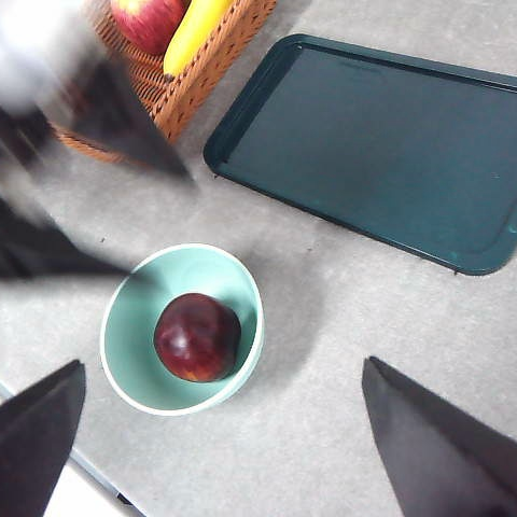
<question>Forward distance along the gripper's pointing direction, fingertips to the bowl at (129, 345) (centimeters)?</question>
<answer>23 cm.</answer>
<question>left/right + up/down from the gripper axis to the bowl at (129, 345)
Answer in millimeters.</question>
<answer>74 mm left / 130 mm down.</answer>
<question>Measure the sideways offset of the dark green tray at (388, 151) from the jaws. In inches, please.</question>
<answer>5 in right.</answer>
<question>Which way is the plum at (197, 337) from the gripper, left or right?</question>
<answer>Left.</answer>
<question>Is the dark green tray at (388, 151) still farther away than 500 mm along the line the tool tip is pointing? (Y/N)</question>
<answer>N.</answer>
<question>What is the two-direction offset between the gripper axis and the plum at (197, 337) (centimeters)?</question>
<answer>2 cm left / 10 cm down.</answer>
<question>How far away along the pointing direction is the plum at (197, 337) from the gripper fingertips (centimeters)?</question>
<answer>18 cm.</answer>
